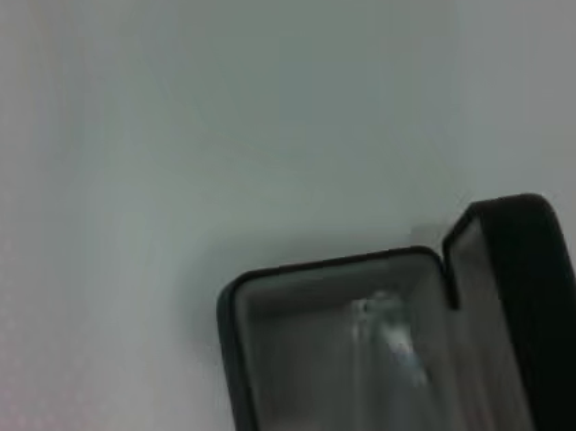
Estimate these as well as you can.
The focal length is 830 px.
How far into the scene is the spot at <12, 116>, counting from the camera? Use millimeters.
=> 227 mm
Give me the depth of the spot at <316, 181>. Use millimeters.
=> 237 mm
What distance separates the spot at <201, 223> from the spot at <208, 340>? Use millimeters.
=> 32 mm
What distance is the spot at <142, 333> from the camera at? Use millimeters.
=> 220 mm
How far does the spot at <293, 145> sit from the spot at <130, 63>? Use millimeters.
=> 52 mm
Tell me the distance between the camera and the spot at <208, 340>. Use millimeters.
=> 224 mm
